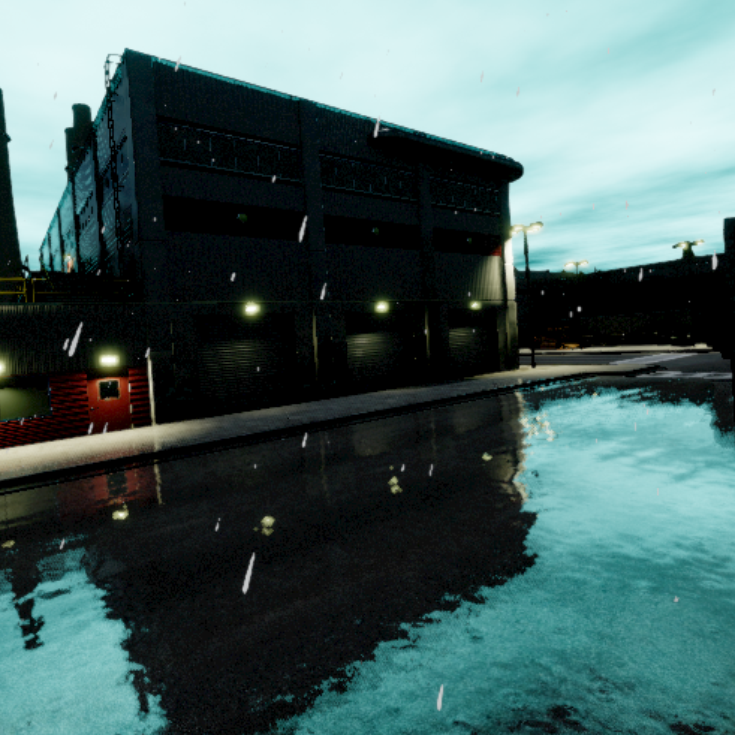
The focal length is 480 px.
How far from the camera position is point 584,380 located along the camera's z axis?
27517mm

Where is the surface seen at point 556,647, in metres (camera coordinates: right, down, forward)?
(1.83, 2.73, 4.98)

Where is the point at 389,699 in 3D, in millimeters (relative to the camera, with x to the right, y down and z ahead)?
(177, 2884, 4327)

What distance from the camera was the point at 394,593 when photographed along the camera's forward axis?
6061mm

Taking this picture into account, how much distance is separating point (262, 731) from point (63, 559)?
520 cm

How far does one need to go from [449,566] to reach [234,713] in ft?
11.1

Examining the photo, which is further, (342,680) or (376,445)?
(376,445)

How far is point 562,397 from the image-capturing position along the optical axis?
21769mm

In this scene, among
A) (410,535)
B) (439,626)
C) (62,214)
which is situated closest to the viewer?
(439,626)

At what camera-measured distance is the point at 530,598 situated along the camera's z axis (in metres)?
5.87

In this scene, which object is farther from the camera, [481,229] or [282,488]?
[481,229]

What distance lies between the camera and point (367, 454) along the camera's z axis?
13.2m

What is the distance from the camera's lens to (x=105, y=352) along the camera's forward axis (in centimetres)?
1765

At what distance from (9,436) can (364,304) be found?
16.8 meters

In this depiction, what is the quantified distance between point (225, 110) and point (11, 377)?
46.5 ft

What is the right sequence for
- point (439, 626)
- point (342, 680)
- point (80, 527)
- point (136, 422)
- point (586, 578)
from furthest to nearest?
point (136, 422) > point (80, 527) > point (586, 578) > point (439, 626) > point (342, 680)

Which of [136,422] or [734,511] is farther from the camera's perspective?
[136,422]

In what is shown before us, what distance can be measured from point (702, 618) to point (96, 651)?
6.40m

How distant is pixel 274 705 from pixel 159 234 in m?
18.3

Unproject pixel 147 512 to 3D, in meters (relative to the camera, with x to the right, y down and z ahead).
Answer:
(-4.40, 2.87, 9.36)

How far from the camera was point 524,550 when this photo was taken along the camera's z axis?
7113 millimetres

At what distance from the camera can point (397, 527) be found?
26.6 ft

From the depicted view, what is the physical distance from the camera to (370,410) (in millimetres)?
19132
